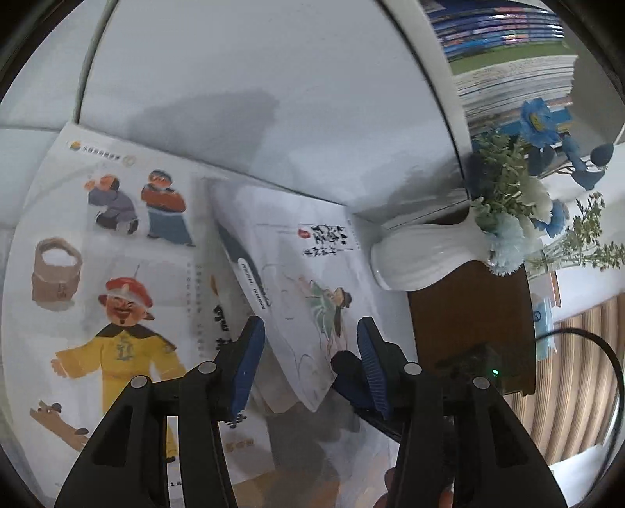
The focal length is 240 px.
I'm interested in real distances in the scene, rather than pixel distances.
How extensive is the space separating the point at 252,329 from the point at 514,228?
0.305 metres

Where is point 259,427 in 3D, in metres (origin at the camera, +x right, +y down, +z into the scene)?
(-0.035, 0.116, 0.136)

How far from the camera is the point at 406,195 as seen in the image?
31.0 centimetres

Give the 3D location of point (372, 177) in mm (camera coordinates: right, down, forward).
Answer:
(72, -97, 260)

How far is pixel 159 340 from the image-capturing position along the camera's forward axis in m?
0.111

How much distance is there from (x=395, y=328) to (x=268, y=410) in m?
0.261

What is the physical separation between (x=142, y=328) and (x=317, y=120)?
0.609ft

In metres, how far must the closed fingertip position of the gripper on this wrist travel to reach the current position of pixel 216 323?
0.062

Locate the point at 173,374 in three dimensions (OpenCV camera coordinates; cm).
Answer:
(-7.8, 6.4, 10.9)

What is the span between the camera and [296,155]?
20.5 cm

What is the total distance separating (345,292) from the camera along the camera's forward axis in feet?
0.861

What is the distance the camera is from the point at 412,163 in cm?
23.6

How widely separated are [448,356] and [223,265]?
0.425m

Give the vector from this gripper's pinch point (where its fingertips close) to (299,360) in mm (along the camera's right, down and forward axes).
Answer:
(-9, 44, 48)

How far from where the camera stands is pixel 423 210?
1.166ft

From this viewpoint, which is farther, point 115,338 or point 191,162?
point 191,162

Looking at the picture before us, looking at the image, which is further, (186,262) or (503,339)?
(503,339)

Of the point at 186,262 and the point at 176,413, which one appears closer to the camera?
the point at 176,413

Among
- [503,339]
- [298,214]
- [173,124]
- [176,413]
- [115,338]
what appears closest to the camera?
[176,413]

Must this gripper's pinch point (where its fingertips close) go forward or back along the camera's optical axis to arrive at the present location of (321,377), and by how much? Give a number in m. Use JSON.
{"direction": "forward", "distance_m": 0.061}

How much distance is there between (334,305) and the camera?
0.241 metres

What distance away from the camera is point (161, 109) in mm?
114

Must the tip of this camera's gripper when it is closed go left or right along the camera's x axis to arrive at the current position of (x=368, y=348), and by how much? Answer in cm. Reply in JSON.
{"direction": "right", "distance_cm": 2.6}

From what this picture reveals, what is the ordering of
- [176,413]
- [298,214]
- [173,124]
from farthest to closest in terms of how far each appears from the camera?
[298,214], [173,124], [176,413]

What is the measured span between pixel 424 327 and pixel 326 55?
0.447 meters

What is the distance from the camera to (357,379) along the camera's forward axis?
198 millimetres

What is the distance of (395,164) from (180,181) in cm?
21.2
